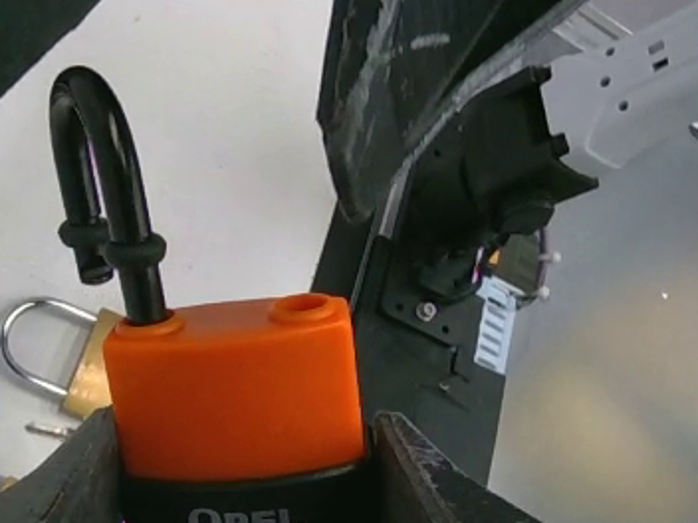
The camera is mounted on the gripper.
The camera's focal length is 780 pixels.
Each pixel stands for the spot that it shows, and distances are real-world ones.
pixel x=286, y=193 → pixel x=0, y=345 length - 22.7 cm
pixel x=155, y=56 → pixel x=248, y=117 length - 7.7 cm
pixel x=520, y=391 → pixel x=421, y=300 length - 10.9 cm
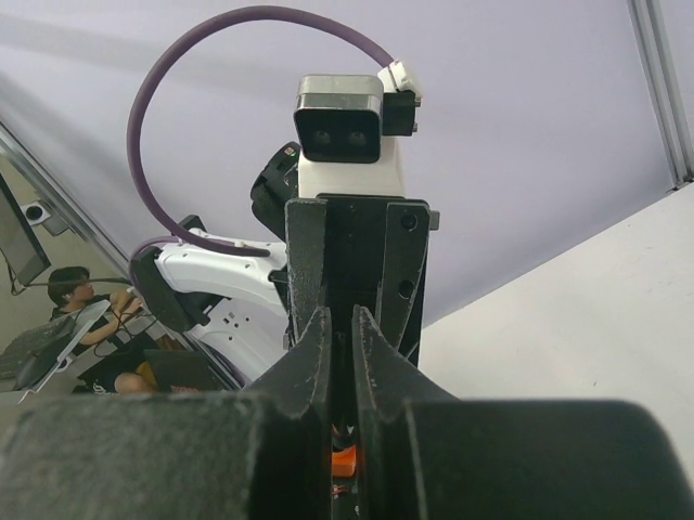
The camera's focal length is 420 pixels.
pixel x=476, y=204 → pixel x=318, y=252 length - 69.1 cm
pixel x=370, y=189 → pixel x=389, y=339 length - 8.2 cm
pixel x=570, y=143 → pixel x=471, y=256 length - 28.3 cm
